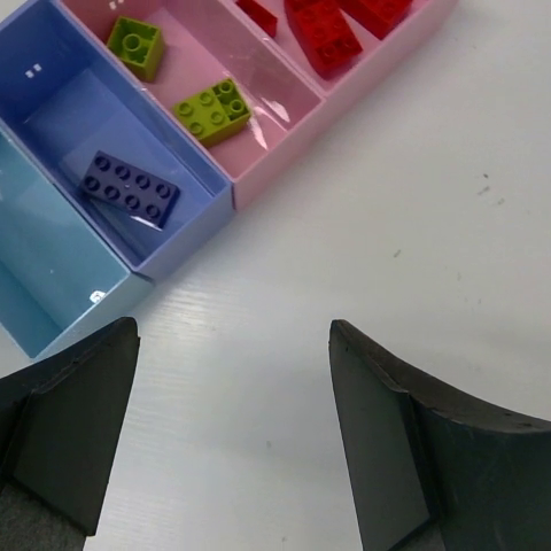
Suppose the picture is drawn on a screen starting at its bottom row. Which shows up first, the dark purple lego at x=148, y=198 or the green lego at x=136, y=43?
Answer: the dark purple lego
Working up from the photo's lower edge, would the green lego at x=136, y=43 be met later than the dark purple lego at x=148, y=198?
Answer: yes
